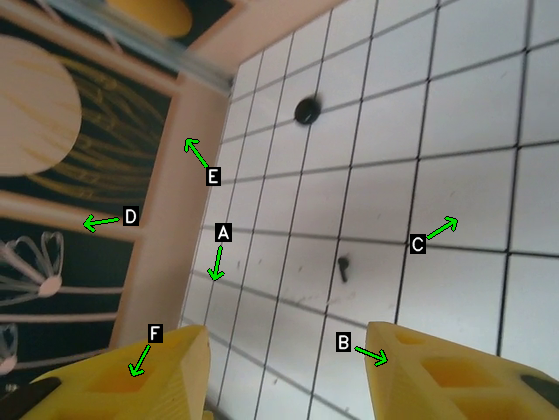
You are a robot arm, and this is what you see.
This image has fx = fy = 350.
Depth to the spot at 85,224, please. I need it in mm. About 704 mm
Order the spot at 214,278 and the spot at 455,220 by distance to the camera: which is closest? The spot at 455,220
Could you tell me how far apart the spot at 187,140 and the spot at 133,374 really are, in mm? About 820 mm
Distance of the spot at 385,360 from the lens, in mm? About 76 mm
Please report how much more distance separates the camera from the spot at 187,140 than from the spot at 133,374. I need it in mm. About 768 mm
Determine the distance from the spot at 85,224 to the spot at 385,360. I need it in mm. About 756 mm
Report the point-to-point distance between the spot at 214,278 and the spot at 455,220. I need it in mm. About 467 mm
